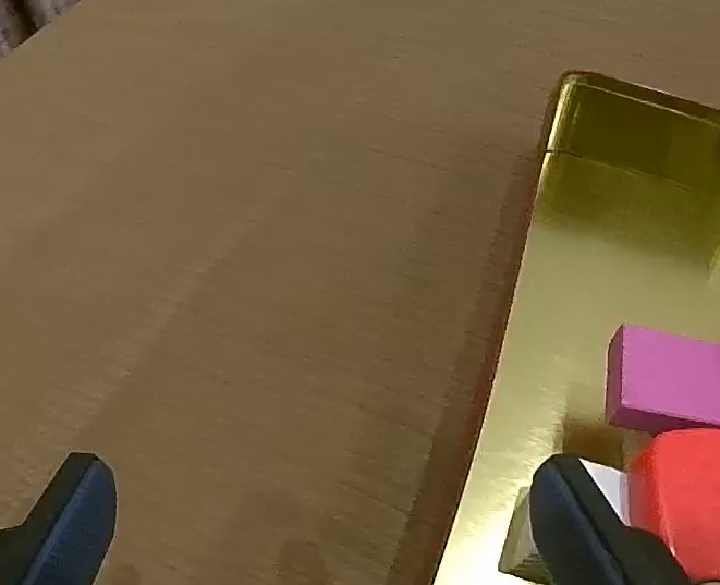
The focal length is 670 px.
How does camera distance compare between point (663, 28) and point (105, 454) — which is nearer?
point (105, 454)

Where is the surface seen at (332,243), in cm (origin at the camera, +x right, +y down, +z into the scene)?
(-1.0, -1.9, 26.0)

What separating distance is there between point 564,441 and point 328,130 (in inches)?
6.92

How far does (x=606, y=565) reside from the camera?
82 mm

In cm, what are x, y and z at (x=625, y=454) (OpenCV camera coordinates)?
(8.5, 5.2, 20.0)

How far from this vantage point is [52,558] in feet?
0.27

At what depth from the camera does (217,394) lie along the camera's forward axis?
8.61 inches

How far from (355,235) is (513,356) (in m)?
0.08

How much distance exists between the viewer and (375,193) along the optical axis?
277 millimetres

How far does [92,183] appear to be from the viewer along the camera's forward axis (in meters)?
0.29

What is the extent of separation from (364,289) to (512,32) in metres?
0.21

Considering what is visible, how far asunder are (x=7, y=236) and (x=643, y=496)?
264 millimetres

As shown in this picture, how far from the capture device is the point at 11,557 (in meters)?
0.08

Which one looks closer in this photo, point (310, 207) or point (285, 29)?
point (310, 207)

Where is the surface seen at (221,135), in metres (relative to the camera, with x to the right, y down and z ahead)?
(-0.064, -0.073, 0.304)

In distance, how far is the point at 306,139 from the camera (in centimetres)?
30.0

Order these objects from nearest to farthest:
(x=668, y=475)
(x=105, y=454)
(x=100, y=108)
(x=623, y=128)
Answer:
1. (x=668, y=475)
2. (x=105, y=454)
3. (x=623, y=128)
4. (x=100, y=108)

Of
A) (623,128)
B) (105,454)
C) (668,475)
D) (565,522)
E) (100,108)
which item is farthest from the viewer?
(100,108)

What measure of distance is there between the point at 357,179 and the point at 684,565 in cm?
19.9

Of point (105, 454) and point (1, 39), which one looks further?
point (1, 39)

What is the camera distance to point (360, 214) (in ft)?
0.88

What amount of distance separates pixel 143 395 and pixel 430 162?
0.510 ft

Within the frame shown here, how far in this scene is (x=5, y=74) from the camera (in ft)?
1.17
